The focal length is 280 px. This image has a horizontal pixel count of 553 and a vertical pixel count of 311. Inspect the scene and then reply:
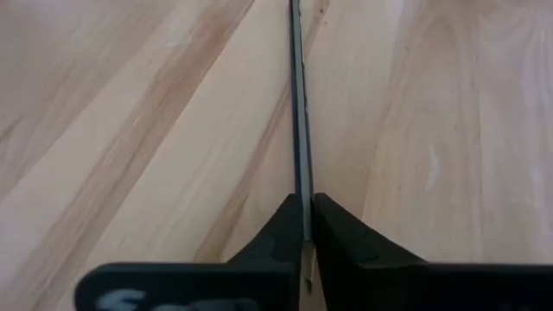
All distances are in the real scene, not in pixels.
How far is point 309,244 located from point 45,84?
0.143m

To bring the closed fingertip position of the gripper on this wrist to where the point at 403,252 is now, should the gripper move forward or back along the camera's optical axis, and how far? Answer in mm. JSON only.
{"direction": "back", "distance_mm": 47}

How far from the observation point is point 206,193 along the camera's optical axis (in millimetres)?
107

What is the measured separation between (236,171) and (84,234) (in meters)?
0.059

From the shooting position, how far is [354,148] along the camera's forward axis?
0.388 ft

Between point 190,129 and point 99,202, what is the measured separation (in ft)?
0.147

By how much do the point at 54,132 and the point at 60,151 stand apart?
0.011 metres

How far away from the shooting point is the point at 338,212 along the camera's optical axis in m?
0.087

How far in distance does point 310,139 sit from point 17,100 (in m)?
0.135

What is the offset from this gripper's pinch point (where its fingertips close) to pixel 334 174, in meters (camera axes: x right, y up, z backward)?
(0.012, 0.011, -0.002)

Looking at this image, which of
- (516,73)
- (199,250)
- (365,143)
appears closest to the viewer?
(199,250)

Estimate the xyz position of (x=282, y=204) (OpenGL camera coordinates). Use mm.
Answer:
(2, -16, -95)

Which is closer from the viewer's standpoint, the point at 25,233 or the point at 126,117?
the point at 25,233

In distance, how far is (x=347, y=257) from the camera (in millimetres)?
63

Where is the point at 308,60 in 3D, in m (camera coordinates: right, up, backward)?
(0.016, 0.049, -0.142)

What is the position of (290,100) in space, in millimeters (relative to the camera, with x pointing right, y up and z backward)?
(6, 26, -127)

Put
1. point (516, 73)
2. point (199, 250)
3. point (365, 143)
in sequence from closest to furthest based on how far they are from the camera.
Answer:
point (199, 250)
point (365, 143)
point (516, 73)

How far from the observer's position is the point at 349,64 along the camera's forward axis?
0.466 feet

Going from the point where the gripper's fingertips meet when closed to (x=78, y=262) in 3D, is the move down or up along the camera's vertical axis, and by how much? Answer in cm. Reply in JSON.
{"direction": "down", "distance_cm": 1.8}

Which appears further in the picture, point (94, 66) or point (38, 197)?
point (94, 66)

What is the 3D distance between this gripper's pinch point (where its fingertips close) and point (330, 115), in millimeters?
43

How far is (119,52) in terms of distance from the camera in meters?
0.143

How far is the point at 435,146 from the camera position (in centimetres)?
12.0

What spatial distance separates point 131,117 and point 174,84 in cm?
2.5

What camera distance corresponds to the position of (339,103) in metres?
0.130

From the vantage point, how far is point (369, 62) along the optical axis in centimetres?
14.3
